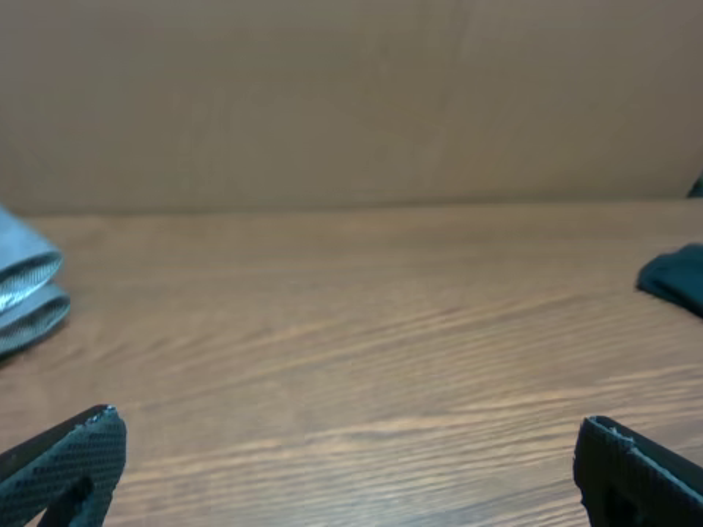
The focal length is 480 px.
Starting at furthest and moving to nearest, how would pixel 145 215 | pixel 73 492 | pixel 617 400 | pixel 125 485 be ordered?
pixel 145 215, pixel 617 400, pixel 125 485, pixel 73 492

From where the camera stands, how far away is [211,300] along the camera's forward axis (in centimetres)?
43.8

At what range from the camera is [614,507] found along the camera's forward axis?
83 mm

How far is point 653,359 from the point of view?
0.430 meters

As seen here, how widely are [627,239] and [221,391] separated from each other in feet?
1.993

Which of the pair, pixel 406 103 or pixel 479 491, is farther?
pixel 406 103

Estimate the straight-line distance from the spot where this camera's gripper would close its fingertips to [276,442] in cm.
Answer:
23.3

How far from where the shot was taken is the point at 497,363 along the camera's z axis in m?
0.402

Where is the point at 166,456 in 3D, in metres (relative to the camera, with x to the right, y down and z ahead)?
(-0.114, 0.118, 0.290)

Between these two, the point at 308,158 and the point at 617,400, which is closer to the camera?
the point at 617,400

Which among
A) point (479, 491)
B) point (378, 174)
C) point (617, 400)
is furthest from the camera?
point (378, 174)

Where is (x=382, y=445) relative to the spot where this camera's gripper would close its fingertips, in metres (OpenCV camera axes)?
(0.022, 0.087, 0.220)

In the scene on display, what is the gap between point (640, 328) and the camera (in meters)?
0.475

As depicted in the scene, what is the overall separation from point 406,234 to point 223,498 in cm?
40.7

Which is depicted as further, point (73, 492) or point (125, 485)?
point (125, 485)

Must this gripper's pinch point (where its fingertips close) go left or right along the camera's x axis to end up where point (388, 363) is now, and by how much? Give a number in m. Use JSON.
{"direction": "right", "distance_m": 0.031}

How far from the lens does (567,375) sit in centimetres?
39.8

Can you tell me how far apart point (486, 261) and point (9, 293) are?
18.44 inches

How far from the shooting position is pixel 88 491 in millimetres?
84

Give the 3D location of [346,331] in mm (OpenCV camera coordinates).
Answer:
(-5, 60, 419)

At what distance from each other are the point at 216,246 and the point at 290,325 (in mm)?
164

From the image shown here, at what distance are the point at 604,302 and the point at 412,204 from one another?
0.967 ft

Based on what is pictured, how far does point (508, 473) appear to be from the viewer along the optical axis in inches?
12.04

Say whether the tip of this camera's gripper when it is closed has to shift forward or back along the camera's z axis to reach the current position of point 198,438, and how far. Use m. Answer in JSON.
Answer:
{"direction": "forward", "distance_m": 0.209}

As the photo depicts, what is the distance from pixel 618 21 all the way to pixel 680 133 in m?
0.274

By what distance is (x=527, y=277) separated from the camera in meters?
0.544

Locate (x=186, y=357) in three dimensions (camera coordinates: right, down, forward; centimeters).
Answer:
(-12.8, 7.3, 36.9)
